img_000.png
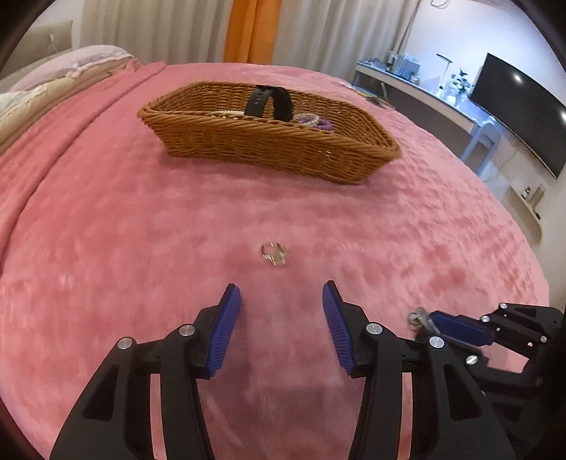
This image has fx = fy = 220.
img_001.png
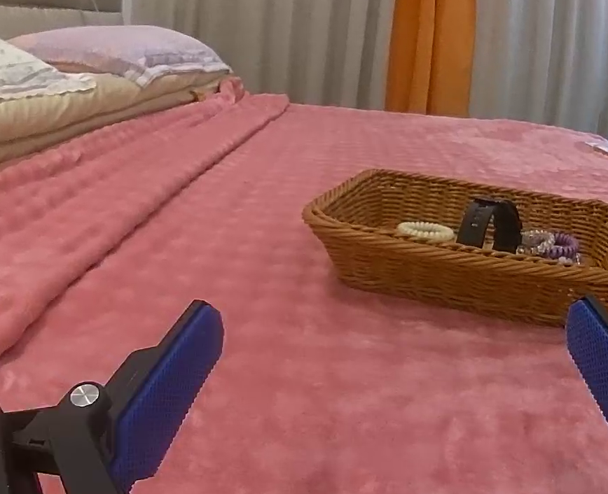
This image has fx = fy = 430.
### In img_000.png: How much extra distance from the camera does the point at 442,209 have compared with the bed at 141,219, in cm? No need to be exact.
10 cm

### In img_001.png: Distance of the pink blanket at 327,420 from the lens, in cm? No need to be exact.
22 cm

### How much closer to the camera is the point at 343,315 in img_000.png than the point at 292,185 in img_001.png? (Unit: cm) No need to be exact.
50 cm

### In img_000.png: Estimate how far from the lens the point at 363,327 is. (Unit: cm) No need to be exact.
8 cm

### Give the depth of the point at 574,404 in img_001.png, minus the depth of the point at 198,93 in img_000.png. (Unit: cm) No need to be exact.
-7 cm

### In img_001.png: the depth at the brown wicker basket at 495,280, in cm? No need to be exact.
28 cm

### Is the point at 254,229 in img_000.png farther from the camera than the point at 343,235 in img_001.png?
no

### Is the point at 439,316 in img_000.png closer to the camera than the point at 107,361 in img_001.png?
yes

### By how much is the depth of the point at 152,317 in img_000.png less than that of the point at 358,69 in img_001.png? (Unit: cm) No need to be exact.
181 cm

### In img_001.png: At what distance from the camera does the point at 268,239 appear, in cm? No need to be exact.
43 cm

